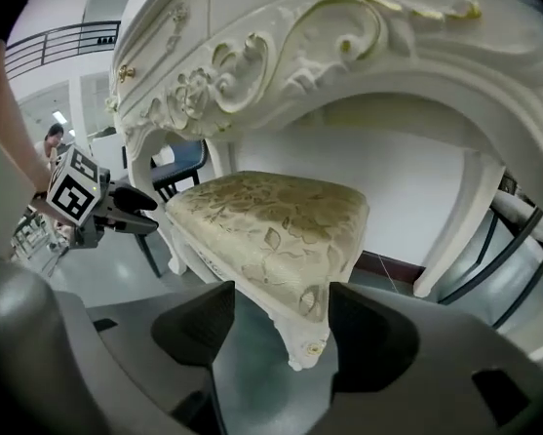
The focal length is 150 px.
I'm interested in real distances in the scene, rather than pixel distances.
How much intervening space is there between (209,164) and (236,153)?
172 millimetres

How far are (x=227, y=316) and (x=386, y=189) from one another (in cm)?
43.7

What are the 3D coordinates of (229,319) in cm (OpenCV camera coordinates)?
(-2.8, 6.7, 8.6)

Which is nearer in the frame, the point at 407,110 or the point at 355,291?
the point at 355,291

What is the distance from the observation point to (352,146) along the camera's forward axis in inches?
14.26

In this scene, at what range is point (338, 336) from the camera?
0.070 m

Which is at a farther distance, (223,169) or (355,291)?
(223,169)

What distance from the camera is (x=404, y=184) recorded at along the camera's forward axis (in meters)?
0.290

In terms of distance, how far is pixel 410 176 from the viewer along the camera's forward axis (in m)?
0.273

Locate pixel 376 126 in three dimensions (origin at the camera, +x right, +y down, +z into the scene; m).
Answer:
(0.281, -0.244, 0.296)

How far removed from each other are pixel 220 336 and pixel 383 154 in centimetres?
47.3

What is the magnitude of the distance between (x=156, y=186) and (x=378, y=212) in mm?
858

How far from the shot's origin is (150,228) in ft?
0.756

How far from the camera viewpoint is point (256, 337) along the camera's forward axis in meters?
0.327

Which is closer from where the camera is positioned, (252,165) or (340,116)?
(340,116)

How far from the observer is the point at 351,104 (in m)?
0.308

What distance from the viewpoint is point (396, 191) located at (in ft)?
1.015

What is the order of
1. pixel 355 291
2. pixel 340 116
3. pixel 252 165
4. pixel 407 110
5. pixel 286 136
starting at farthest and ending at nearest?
1. pixel 252 165
2. pixel 286 136
3. pixel 340 116
4. pixel 407 110
5. pixel 355 291

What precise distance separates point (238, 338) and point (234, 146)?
740 mm

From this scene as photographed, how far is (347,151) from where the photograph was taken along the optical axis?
0.377 m

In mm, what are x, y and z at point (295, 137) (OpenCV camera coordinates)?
(82, -279, 463)

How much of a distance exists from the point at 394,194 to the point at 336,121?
0.268m

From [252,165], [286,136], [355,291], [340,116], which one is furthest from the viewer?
[252,165]
